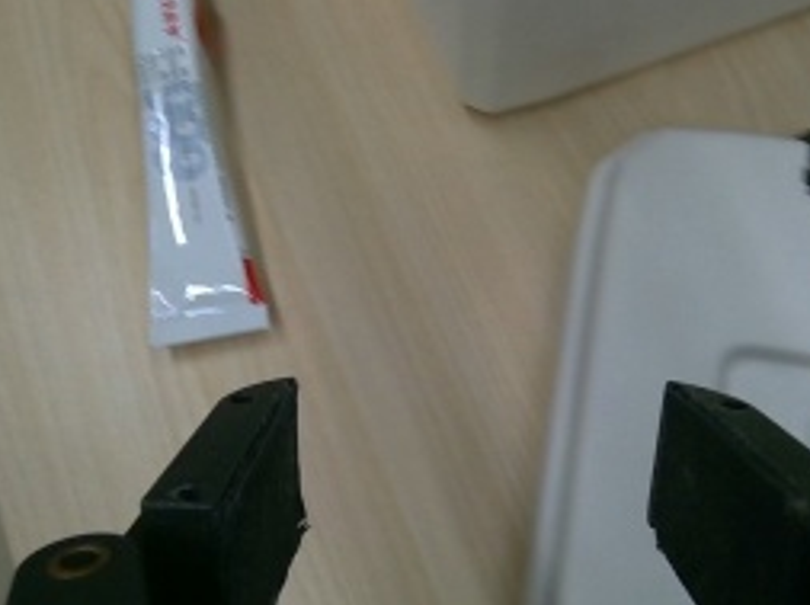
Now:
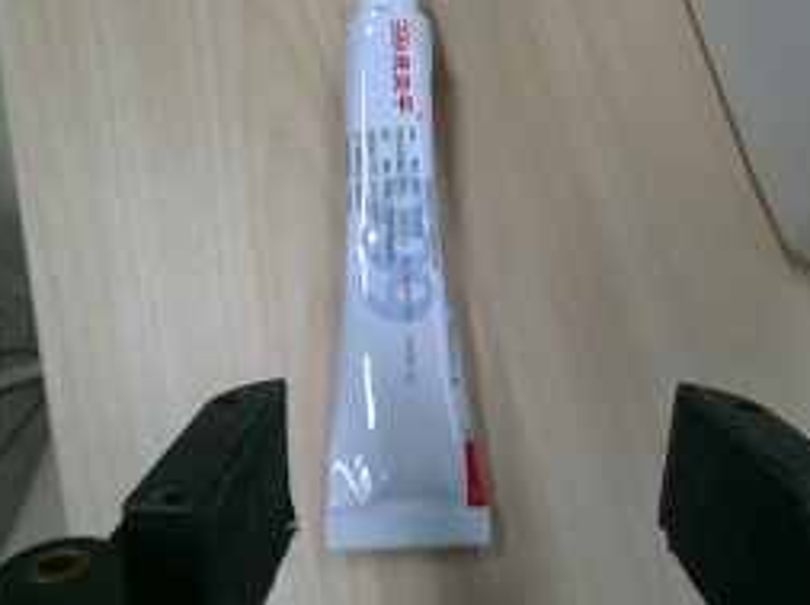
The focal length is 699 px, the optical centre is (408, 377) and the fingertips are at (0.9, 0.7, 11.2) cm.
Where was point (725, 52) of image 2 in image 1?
out of view
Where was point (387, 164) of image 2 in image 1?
[164, 74]
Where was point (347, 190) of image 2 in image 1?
[140, 97]
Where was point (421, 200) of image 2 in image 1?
[191, 95]
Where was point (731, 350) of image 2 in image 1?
[435, 183]
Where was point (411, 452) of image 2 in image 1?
[205, 270]
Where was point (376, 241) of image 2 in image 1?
[162, 128]
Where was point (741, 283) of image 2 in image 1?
[437, 134]
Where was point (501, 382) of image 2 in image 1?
[273, 224]
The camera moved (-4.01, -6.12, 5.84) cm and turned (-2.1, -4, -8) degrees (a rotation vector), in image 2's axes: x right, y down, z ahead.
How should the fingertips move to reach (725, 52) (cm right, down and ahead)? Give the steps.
Match in image 1: out of view, so can't triangulate
Depth by eye ≈ 15.9 cm
Right of the camera = (x − centre x) × depth / focal length = (725 − 408) × 15.9 / 699 = 7.2 cm
Down from the camera = (y − centre y) × depth / focal length = (52 − 377) × 15.9 / 699 = -7.4 cm
Offset = (right, down, depth) − fingertips = (7.2, -7.4, 15.9) − (0.9, 0.7, 11.2) = (6.3, -8.1, 4.7) cm
Between the fingers? no
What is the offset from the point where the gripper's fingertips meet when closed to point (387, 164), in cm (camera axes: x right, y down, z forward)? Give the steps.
Match in image 1: (164, 74)
Lens distortion: small
Corrected for the turn = (164, 74) rotated by (2.1, 4, 8) degrees = (259, 22)
Shift in y = 22 − 164 = -142 px
Pixels from centre = 22 − 377 = -355 px
Depth = (focal length × move down − pixels from centre × move ahead) / shift = (699 × (-6.12) − (-355) × 5.84) / (-142) = (-4277.88 − (-2073.2)) / (-142) = -2204.68 / (-142) = 15.5 cm
Right of the camera = (x − centre x) × depth / focal length = (387 − 408) × 15.5 / 699 = -0.5 cm
Down from the camera = (y − centre y) × depth / focal length = (164 − 377) × 15.5 / 699 = -4.7 cm
Offset = (right, down, depth) − fingertips = (-0.5, -4.7, 15.5) − (0.9, 0.7, 11.2) = (-1.4, -5.4, 4.3) cm
Between the fingers? no
